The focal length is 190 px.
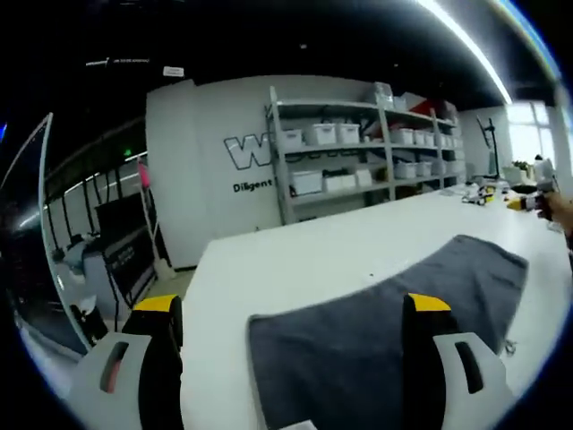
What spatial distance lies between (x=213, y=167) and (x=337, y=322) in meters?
2.42

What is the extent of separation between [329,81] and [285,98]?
889 mm

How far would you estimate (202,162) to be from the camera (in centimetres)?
225.6

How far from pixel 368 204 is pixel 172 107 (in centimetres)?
325.3

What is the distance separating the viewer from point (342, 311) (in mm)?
321

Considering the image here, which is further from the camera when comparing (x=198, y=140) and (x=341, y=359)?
(x=198, y=140)

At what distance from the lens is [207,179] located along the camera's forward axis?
2.31m

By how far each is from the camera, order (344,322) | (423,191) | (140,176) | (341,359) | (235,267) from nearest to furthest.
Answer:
1. (341,359)
2. (344,322)
3. (235,267)
4. (140,176)
5. (423,191)

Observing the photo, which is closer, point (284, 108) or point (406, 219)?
point (406, 219)

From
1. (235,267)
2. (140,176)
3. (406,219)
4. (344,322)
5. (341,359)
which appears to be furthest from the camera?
(140,176)

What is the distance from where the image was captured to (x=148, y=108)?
5.586 feet

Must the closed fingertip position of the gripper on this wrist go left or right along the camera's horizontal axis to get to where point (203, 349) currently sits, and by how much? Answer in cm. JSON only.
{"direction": "left", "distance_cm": 15.2}

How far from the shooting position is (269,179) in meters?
2.54

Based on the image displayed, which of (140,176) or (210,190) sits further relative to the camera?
(210,190)

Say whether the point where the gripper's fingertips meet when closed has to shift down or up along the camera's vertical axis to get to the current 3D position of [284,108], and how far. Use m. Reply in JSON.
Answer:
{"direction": "up", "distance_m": 1.277}

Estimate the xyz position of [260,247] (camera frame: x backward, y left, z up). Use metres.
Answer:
(-0.728, 0.116, -0.130)

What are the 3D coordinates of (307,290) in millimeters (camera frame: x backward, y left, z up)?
(-411, -40, -175)

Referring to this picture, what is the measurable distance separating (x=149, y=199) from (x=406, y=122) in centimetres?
430.6

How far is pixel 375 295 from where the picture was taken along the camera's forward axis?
341mm

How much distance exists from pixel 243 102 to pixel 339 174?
1.77m

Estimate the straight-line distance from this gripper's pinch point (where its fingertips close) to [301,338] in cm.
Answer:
21.8

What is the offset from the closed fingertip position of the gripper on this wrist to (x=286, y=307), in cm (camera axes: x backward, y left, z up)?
(-23.9, 0.6, -14.4)

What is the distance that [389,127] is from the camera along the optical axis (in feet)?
9.44

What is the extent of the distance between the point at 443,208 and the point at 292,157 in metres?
2.10

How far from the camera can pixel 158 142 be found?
1.86m

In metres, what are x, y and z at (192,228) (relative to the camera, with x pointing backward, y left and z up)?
(-2.187, 1.228, -0.185)

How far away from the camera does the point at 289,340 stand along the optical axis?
270mm
